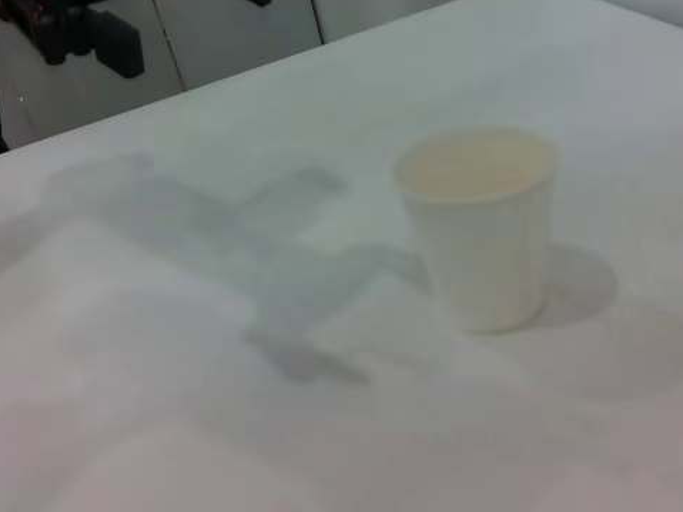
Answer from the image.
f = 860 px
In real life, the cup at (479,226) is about 10 centimetres long.
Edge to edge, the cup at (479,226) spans 6 centimetres.
